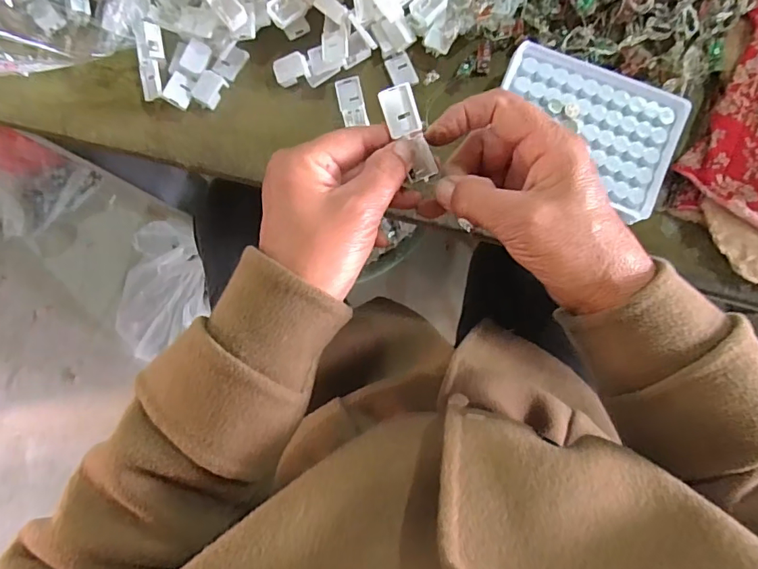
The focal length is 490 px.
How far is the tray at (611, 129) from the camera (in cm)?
35.2
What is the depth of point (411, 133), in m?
0.276
